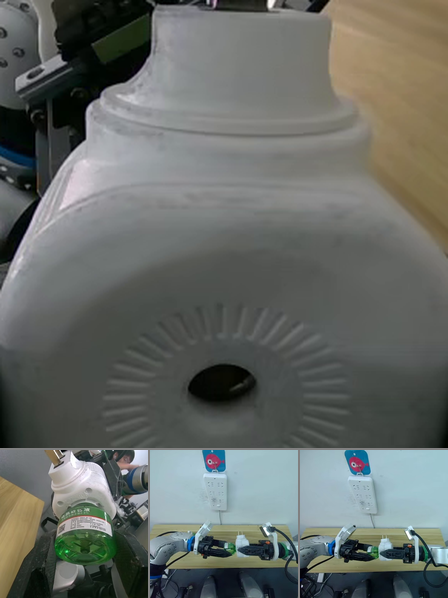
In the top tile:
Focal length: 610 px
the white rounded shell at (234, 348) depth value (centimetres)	7
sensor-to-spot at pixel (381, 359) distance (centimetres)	7
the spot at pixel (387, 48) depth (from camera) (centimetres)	51
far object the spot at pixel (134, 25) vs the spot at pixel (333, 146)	spot at pixel (134, 25)
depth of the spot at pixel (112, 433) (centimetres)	7
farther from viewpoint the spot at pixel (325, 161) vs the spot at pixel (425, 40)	spot at pixel (425, 40)
